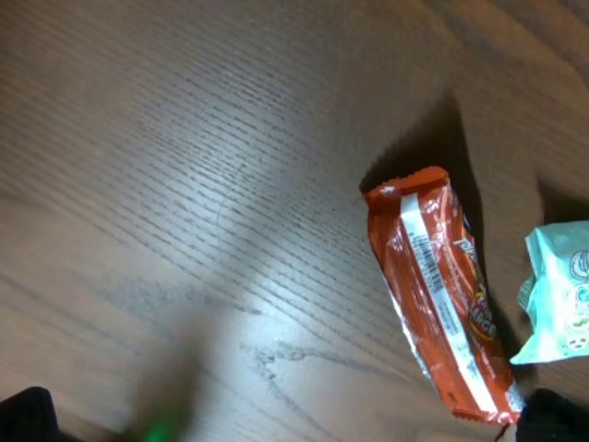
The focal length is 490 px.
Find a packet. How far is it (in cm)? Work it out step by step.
Position in the image: (419, 230)
Edge pixels: (401, 320), (485, 288)
Span in the image = sqrt((485 - 401)^2 + (320 - 288)^2) = 90 px
Actual span: about 4.6 cm
Distance from the camera = focal length * actual span / span in the image = 490 * 4.6 / 90 = 25.0 cm
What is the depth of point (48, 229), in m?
0.297
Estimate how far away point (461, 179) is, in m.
0.248
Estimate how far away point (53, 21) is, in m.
0.239
